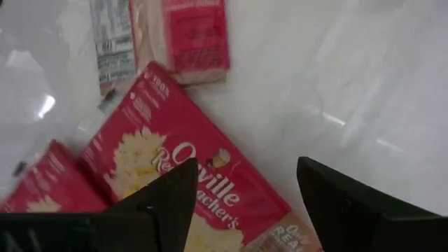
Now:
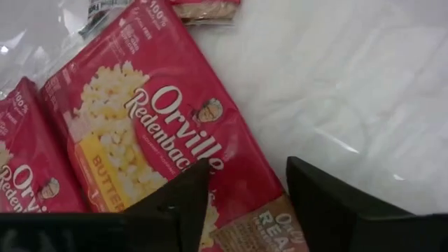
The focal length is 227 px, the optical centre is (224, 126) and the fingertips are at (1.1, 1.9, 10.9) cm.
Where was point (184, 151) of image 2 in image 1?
[206, 191]
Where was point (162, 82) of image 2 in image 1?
[177, 140]
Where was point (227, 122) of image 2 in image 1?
[235, 164]
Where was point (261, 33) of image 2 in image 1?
[250, 91]
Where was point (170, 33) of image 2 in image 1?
[174, 100]
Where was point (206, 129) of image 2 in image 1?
[220, 172]
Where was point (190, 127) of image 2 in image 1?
[207, 173]
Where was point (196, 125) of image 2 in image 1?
[211, 170]
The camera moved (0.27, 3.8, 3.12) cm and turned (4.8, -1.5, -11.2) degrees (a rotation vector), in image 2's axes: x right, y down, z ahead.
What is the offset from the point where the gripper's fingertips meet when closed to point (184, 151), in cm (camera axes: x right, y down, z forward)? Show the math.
Same point in image 1: (206, 191)
Lens distortion: small
Corrected for the turn = (206, 191) rotated by (-4.8, 1.5, 11.2) degrees = (197, 207)
Disparity in y = 207 - 151 = 56 px
Pixels from centre = 207 - 126 = 81 px
Depth = (focal length * move down - pixels from centre * move ahead) / disparity = (227 * 3.8 - 81 * 3.12) / 56 = (862.6 - 252.72) / 56 = 609.88 / 56 = 10.9 cm
Right of the camera = (x - centre x) * depth / focal length = (184 - 224) * 10.9 / 227 = -1.9 cm
Down from the camera = (y - centre y) * depth / focal length = (151 - 126) * 10.9 / 227 = 1.2 cm
Offset = (right, down, depth) - fingertips = (-1.9, 1.2, 10.9) - (1.1, 1.9, 10.9) = (-3.0, -0.7, 0.0) cm
Is that point where the fingertips would close? maybe
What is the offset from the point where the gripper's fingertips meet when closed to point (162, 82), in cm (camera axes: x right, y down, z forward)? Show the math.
Same point in image 1: (177, 140)
Lens distortion: small
Corrected for the turn = (177, 140) rotated by (-4.8, 1.5, 11.2) degrees = (179, 150)
Disparity in y = 150 - 82 = 68 px
Pixels from centre = 150 - 126 = 24 px
Depth = (focal length * move down - pixels from centre * move ahead) / disparity = (227 * 3.8 - 24 * 3.12) / 68 = (862.6 - 74.88) / 68 = 787.72 / 68 = 11.6 cm
Right of the camera = (x - centre x) * depth / focal length = (162 - 224) * 11.6 / 227 = -3.2 cm
Down from the camera = (y - centre y) * depth / focal length = (82 - 126) * 11.6 / 227 = -2.2 cm
Offset = (right, down, depth) - fingertips = (-3.2, -2.2, 11.6) - (1.1, 1.9, 10.9) = (-4.3, -4.1, 0.7) cm
Is that point where the fingertips would close? no
